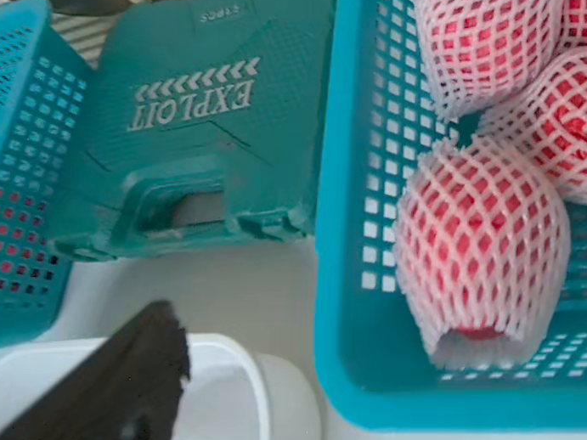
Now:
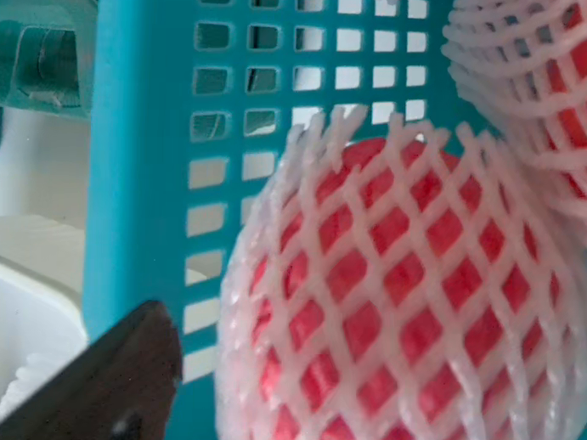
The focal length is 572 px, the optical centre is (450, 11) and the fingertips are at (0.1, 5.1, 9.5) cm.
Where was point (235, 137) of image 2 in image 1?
[378, 178]
